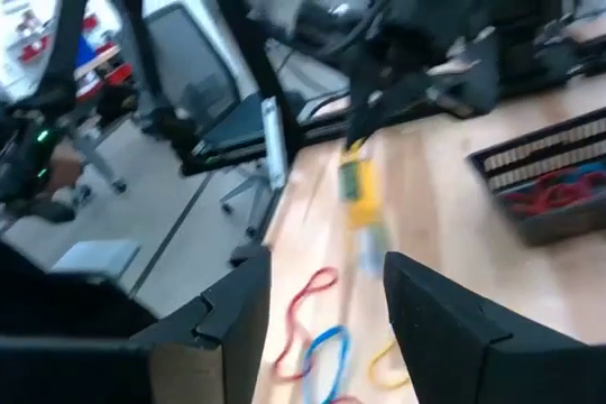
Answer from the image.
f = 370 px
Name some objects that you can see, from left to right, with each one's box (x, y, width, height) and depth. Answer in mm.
1. office chair: [146, 3, 158, 234]; 2052 mm
2. red string: [274, 267, 65, 116]; 379 mm
3. blue string: [303, 325, 47, 79]; 352 mm
4. yellow string: [367, 339, 44, 52]; 298 mm

